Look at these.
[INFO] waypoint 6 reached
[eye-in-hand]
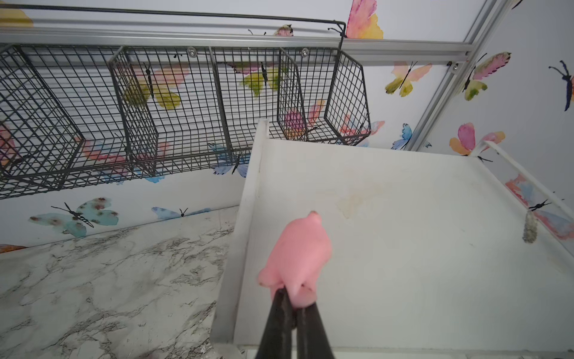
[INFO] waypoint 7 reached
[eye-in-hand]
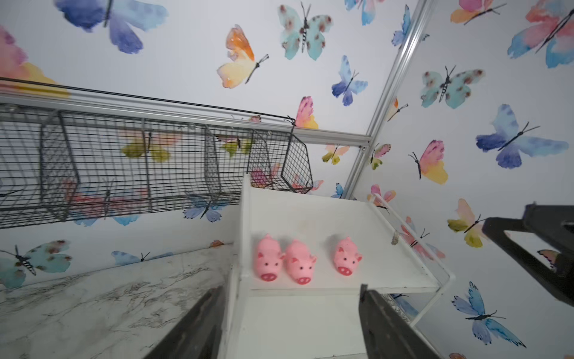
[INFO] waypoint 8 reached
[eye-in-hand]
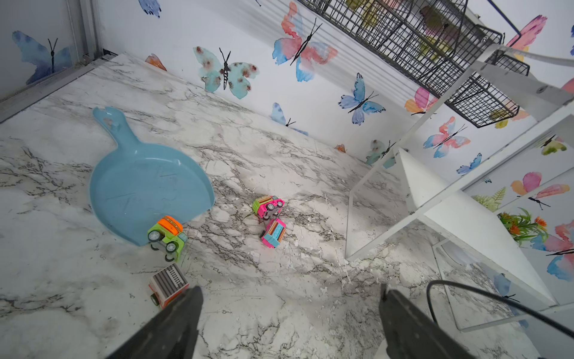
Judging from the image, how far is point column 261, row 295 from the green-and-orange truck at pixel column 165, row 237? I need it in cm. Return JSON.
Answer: {"value_cm": 14.1}
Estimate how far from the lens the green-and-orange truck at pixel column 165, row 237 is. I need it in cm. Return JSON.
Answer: {"value_cm": 24.0}
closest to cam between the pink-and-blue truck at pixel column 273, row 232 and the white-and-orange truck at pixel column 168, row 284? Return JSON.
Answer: {"value": "white-and-orange truck"}
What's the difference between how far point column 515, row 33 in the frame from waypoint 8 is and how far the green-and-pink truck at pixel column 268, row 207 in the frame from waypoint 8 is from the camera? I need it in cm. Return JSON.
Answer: {"value_cm": 11.4}
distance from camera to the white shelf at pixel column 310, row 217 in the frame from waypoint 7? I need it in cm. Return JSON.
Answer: {"value_cm": 34.1}
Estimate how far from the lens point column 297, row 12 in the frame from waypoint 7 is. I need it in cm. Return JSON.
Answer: {"value_cm": 44.4}
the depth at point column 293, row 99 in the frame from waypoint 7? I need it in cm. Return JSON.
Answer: {"value_cm": 54.0}
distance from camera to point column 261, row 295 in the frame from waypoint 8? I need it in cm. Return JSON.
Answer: {"value_cm": 27.6}
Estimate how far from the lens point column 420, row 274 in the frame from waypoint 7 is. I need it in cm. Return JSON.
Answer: {"value_cm": 30.0}
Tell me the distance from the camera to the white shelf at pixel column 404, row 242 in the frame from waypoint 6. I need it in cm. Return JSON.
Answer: {"value_cm": 16.5}
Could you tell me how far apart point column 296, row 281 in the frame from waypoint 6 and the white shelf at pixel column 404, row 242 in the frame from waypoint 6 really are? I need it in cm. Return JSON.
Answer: {"value_cm": 12.5}
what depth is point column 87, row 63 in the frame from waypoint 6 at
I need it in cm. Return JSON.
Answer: {"value_cm": 28.1}
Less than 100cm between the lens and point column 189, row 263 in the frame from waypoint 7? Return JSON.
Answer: {"value": true}
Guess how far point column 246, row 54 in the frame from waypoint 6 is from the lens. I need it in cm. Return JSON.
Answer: {"value_cm": 33.0}
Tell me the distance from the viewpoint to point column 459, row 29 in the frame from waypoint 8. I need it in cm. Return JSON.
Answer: {"value_cm": 43.9}
